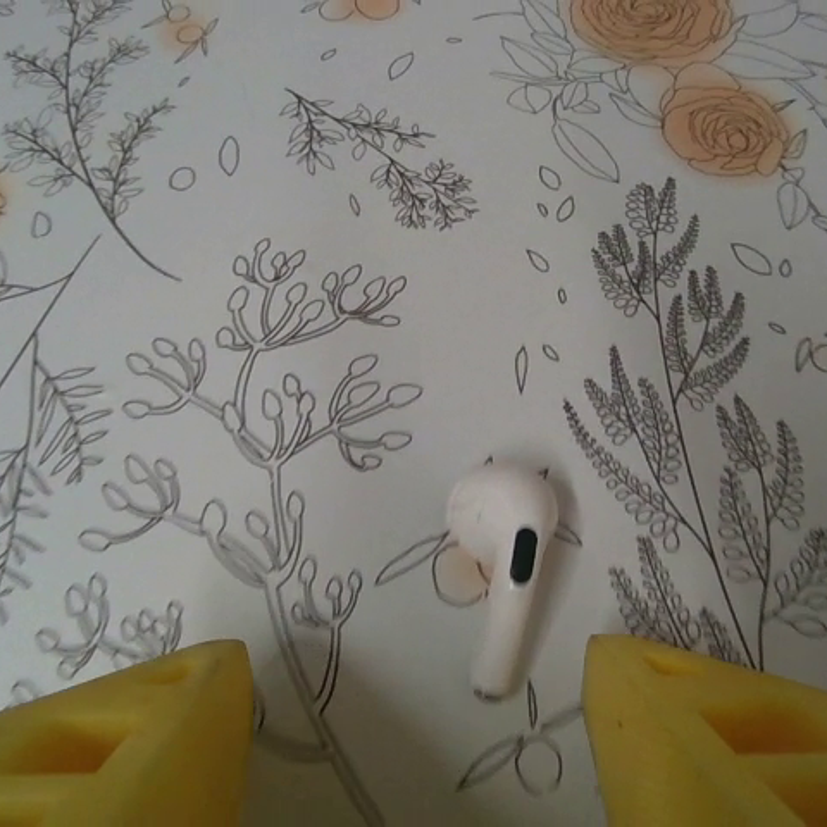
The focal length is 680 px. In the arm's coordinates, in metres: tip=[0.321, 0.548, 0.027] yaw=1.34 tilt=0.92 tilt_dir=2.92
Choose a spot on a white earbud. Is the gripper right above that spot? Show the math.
White earbud: pixel (502, 509)
Spot straight below the gripper: (418, 673)
Offset right in the image ≈ 0.013 m
Offset up in the image ≈ 0.023 m
Image right, in the arm's axes = (cos(yaw), sin(yaw)) = (cos(1.34), sin(1.34)) = (0.229, 0.973)
Image up, in the arm's axes = (-sin(yaw), cos(yaw)) = (-0.973, 0.229)
Move = offset right × image right + offset up × image up = 0.013 × (0.229, 0.973) + 0.023 × (-0.973, 0.229) = (-0.019, 0.018) m
New position = tip + move = (0.321, 0.548) + (-0.019, 0.018) = (0.302, 0.566) m
Length of the move = √((-0.019)² + 0.018²) = 0.026 m
Lined up (within 0.02 m)? 0.026 ≥ 0.02, so no
